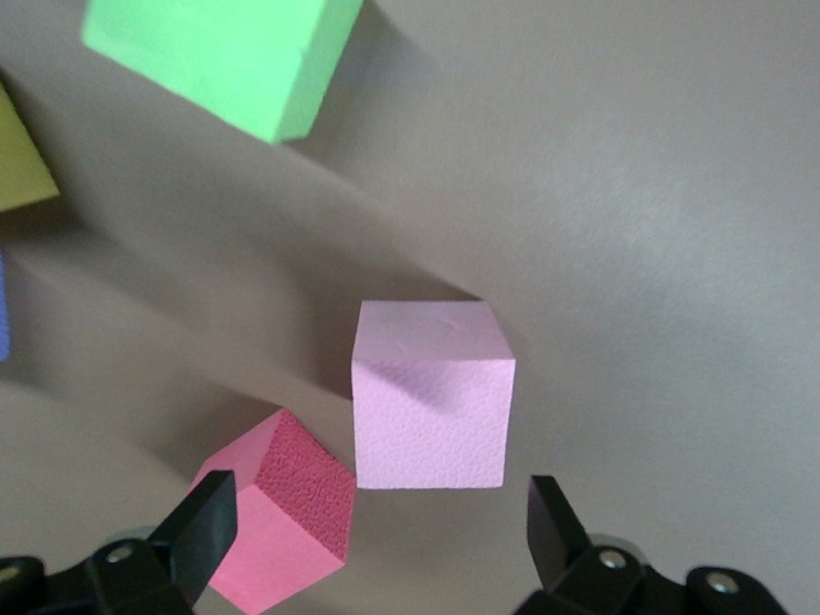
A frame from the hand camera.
### Should a gripper that must stay clear of the yellow block at [19, 162] avoid moving left from the red block at [276, 525], as seen by the camera? Return JSON.
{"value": "yes"}

### Which side edge of the image is the yellow block at [19, 162] not nearer to than the red block at [276, 525], left or right? Return JSON.
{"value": "right"}

### Would a rightward sideways sweep of the gripper, in the camera's view, be the direction that could clip the green block at [219, 58]? Return JSON.
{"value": "no"}

### If you convert top-origin pixel y to y-up coordinates using y' = height - y, which has the larger y', the green block at [219, 58] or the yellow block at [19, 162]? Return JSON.
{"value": "the green block"}

